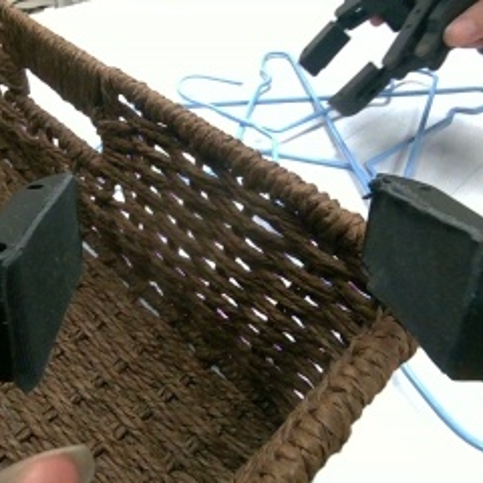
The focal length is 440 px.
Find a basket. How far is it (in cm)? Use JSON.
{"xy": [232, 347], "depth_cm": 19.9}
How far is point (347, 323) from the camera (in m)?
0.139
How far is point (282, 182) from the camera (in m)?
0.138
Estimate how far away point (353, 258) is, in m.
0.130
